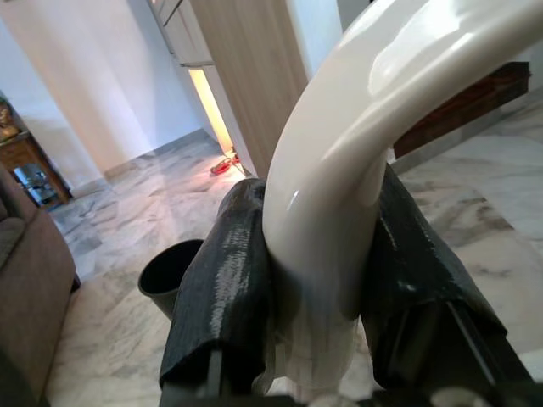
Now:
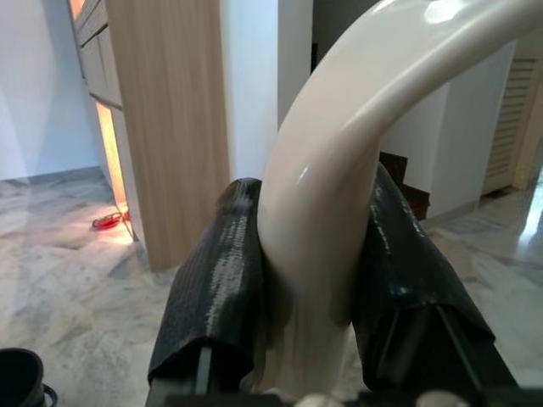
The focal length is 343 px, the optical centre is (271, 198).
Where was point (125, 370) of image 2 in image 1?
hidden
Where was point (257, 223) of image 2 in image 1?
on the gripper
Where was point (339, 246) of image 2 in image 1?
on the gripper
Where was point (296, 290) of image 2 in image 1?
on the gripper
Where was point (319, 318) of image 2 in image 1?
on the gripper
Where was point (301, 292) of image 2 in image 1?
on the gripper
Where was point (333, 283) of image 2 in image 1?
on the gripper
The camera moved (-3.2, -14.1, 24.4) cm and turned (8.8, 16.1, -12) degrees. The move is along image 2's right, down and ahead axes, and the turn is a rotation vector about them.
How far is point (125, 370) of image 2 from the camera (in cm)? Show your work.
In image 1: hidden, so can't triangulate
Depth by eye ~ 108.3 cm
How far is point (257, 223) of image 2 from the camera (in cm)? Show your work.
In image 1: it moves with the camera, so can't triangulate
Depth by eye ~ 7.0 cm
